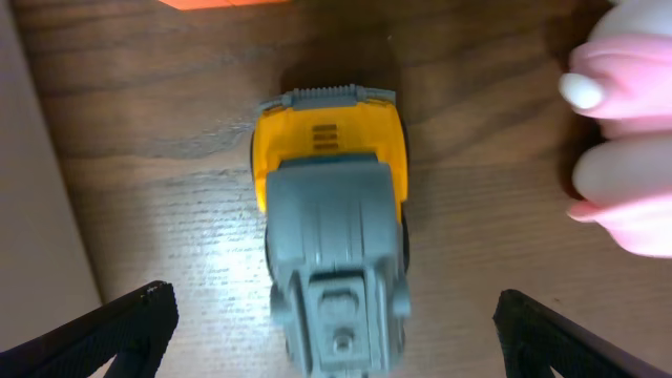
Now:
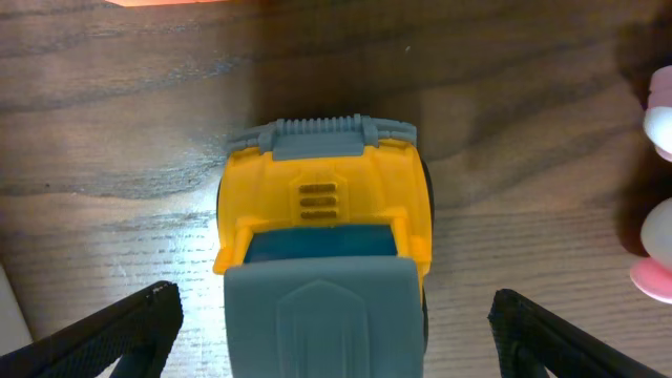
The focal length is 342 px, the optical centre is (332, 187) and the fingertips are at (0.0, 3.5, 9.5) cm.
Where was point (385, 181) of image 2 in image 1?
[371, 123]
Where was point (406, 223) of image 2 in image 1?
[386, 151]
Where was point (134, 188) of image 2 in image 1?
[181, 150]
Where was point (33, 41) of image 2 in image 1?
[108, 37]
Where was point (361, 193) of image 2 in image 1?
[355, 131]
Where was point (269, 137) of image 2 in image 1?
[289, 98]
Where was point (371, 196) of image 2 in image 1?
[361, 133]
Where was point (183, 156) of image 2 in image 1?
[219, 124]
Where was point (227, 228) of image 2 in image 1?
[262, 158]
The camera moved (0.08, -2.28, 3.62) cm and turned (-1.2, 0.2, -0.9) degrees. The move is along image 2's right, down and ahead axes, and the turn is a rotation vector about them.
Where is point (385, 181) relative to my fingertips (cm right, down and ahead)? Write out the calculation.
Match in image 1: (371, 123)
Lens distortion: small
With the camera's turn undone = (371, 123) rotated by (1.2, -0.2, 0.9) degrees = (371, 116)
Disparity in y = 116 - 181 = -65 px
Pixels from centre = 116 - 187 = -71 px
Depth = (focal length * move down - pixels from centre * move ahead) / disparity = (342 * (-2.28) - (-71) * 3.62) / (-65) = (-779.76 - (-257.02)) / (-65) = -522.74 / (-65) = 8.0 cm
Right of the camera = (x - centre x) * depth / focal length = (385 - 332) * 8.0 / 342 = 1.2 cm
Down from the camera = (y - centre y) * depth / focal length = (181 - 187) * 8.0 / 342 = -0.1 cm
Offset = (right, down, depth) - fingertips = (1.2, -0.1, 8.0) - (0.0, 3.5, 9.5) = (1.2, -3.6, -1.5) cm
Between the fingers? no
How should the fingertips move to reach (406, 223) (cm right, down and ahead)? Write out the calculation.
Match in image 1: (386, 151)
Lens distortion: small
With the camera's turn undone = (386, 151) rotated by (1.2, -0.2, 0.9) degrees = (386, 145)
Disparity in y = 145 - 223 = -78 px
Pixels from centre = 145 - 187 = -42 px
Depth = (focal length * move down - pixels from centre * move ahead) / disparity = (342 * (-2.28) - (-42) * 3.62) / (-78) = (-779.76 - (-152.04)) / (-78) = -627.72 / (-78) = 8.0 cm
Right of the camera = (x - centre x) * depth / focal length = (406 - 332) * 8.0 / 342 = 1.7 cm
Down from the camera = (y - centre y) * depth / focal length = (223 - 187) * 8.0 / 342 = 0.8 cm
Offset = (right, down, depth) - fingertips = (1.7, 0.8, 8.0) - (0.0, 3.5, 9.5) = (1.7, -2.7, -1.5) cm
Between the fingers? no
